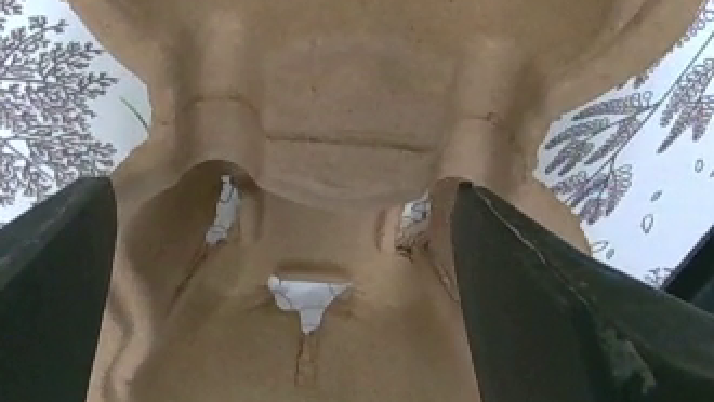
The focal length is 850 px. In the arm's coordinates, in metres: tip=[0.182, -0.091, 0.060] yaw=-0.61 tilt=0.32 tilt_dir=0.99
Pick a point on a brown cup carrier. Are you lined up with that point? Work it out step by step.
Brown cup carrier: pixel (347, 59)
Spot straight below the gripper: (282, 203)
Offset right in the picture ~ 0.011 m
Offset up in the picture ~ 0.023 m
Picture right, in the arm's axes = (cos(yaw), sin(yaw)) = (cos(-0.61), sin(-0.61)) = (0.820, -0.573)
Picture up, in the arm's axes = (-sin(yaw), cos(yaw)) = (0.573, 0.820)
Move = offset right * picture right + offset up * picture up = 0.011 * (0.820, -0.573) + 0.023 * (0.573, 0.820) = (0.022, 0.013) m
New position = tip + move = (0.182, -0.091) + (0.022, 0.013) = (0.204, -0.078) m
Length of the move = sqrt(0.022**2 + 0.013**2) = 0.026 m
Lined up (within 0.02 m)? 0.026 >= 0.02, so no
